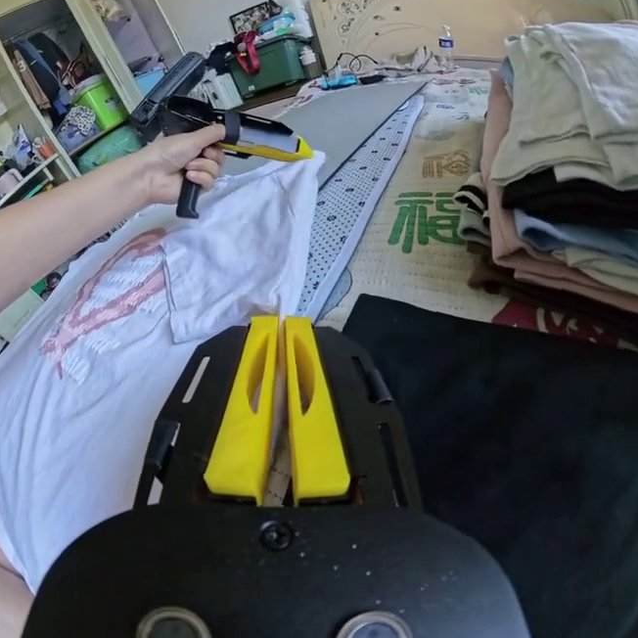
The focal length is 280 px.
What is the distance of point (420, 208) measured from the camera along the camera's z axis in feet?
1.246

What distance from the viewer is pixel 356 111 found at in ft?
2.810

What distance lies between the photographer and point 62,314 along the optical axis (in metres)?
0.456

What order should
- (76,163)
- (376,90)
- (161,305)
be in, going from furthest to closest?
(76,163), (376,90), (161,305)

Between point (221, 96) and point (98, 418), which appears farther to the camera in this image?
point (221, 96)

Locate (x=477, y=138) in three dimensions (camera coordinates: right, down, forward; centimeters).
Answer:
(34.8, -38.0, 47.6)

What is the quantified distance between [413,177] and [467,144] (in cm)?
18.7

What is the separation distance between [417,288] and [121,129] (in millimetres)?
3593

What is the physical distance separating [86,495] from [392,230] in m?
0.482

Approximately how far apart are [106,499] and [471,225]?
17.55 inches

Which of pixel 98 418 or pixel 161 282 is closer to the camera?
pixel 98 418

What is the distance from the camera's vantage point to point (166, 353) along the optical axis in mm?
280

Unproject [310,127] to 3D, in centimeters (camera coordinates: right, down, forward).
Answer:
(-1.1, -64.4, 81.7)

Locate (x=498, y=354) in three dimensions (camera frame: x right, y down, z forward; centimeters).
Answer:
(12.0, 2.2, 16.4)

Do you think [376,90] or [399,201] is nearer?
[399,201]

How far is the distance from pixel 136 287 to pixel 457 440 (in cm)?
49.0

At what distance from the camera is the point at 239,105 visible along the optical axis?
83.91 inches

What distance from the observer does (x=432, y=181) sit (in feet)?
1.381

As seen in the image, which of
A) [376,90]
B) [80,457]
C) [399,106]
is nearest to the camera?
[80,457]

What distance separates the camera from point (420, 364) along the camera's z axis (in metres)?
0.175

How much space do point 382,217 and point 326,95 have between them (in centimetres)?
152.1

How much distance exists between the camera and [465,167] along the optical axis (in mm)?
417

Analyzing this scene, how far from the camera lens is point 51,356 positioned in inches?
14.01
